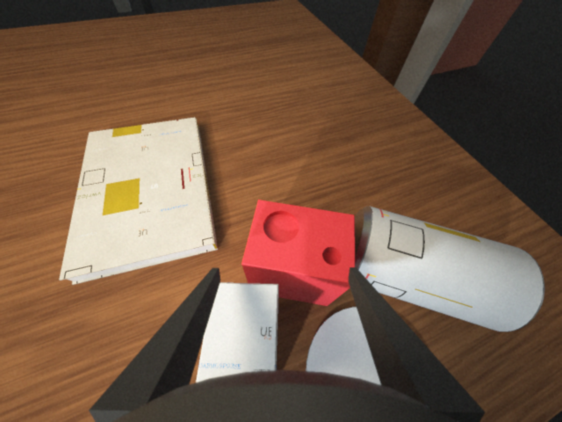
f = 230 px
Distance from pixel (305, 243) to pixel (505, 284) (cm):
13.5
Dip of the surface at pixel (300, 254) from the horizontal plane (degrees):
0
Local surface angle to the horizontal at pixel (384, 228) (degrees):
1
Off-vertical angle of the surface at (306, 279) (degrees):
1
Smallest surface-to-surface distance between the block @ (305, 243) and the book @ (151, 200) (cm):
4.0
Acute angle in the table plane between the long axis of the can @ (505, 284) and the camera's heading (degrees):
76
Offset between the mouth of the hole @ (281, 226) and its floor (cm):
0.5
